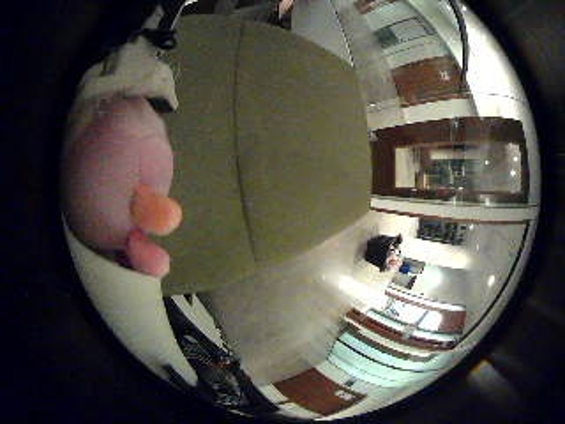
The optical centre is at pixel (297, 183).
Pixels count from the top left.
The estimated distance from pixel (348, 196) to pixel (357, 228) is 111.4 cm.
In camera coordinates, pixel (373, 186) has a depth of 150.4 cm.
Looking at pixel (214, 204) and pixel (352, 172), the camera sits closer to pixel (214, 204).
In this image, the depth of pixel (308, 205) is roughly 35.8 cm.
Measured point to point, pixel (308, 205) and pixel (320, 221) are 7.8 cm apart.
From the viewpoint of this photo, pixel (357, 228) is 135.8 cm away.
